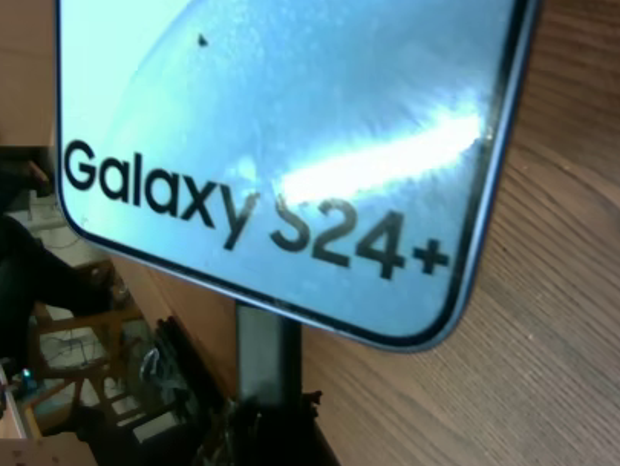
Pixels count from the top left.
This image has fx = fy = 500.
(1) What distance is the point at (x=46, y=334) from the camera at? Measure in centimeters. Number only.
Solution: 189
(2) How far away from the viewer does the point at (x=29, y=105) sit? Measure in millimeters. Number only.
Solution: 702
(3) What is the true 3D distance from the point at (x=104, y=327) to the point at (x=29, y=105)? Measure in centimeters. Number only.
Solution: 157
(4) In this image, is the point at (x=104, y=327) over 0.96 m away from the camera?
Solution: Yes
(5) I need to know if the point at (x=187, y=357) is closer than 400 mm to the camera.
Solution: No
